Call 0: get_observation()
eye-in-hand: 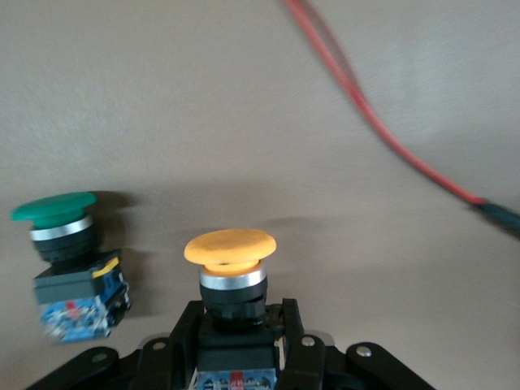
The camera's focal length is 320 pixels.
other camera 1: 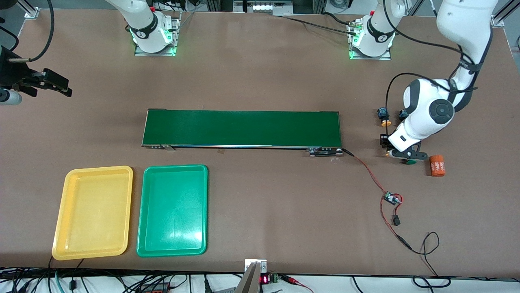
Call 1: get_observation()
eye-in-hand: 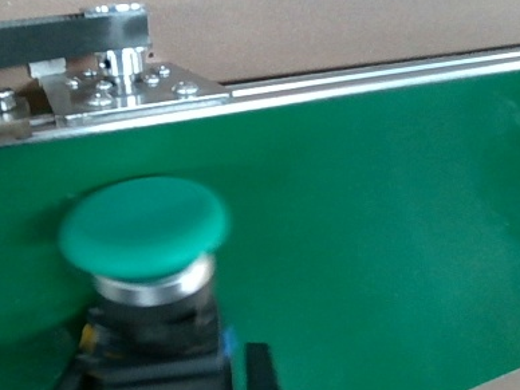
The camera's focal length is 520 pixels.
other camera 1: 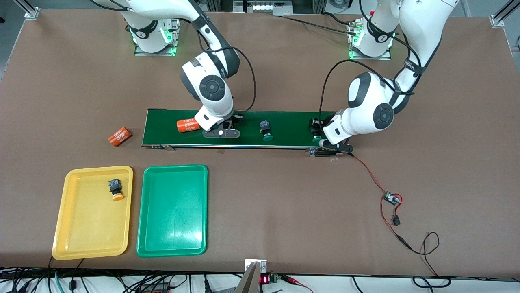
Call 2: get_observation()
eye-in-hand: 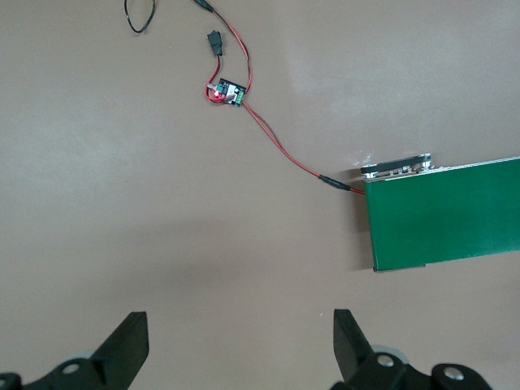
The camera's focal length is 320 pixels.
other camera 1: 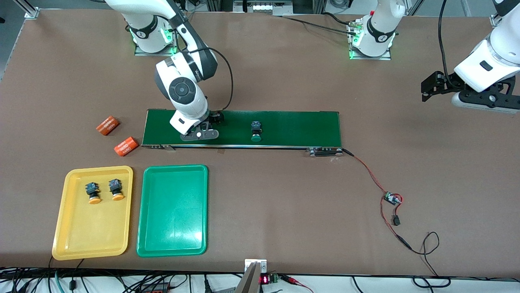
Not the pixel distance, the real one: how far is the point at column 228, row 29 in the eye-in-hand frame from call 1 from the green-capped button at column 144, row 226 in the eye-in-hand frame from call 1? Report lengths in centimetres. 11.3 cm
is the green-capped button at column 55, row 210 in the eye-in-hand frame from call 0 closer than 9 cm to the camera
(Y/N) N
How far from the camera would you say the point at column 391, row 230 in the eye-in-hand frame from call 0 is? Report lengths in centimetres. 18.4 cm
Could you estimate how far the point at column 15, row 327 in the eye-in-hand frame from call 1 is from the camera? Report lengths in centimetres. 14.0 cm
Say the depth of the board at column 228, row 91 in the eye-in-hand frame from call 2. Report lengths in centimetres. 54.4 cm
